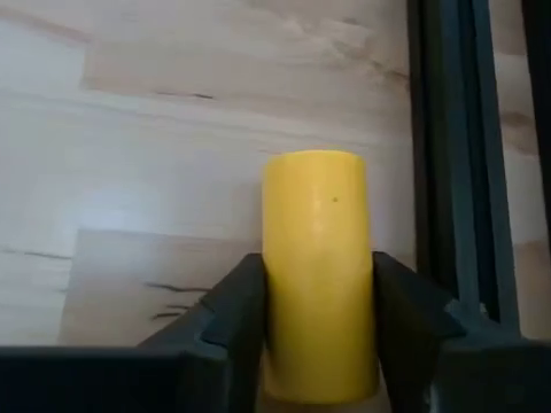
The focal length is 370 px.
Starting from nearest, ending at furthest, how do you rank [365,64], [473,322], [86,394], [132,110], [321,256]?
1. [86,394]
2. [473,322]
3. [321,256]
4. [132,110]
5. [365,64]

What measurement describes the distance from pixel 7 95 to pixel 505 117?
0.172 meters

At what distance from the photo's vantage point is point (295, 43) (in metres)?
0.135

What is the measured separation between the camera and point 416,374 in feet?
0.233

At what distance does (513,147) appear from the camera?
0.462 feet

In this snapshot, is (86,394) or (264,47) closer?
(86,394)

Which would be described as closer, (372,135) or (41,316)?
(41,316)

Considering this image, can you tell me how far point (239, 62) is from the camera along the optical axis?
5.08 inches

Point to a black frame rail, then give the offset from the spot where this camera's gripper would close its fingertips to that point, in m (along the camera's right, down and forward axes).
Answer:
(451, 172), offset (0.043, -0.029, 0.002)

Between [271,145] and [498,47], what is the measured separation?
0.345ft

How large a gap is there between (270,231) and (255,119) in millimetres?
46

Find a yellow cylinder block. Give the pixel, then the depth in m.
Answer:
[316,264], 0.089 m

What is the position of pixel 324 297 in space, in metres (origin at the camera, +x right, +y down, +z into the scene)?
(0.011, 0.021, 0.087)

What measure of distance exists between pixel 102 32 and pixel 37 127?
38 mm

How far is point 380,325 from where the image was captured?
0.088 meters

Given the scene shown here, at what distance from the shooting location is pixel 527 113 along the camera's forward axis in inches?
5.76

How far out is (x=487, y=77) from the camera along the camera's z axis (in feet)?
0.406

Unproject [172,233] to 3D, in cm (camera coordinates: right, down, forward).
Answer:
(-3.1, 0.8, 11.2)

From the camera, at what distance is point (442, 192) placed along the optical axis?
0.373ft
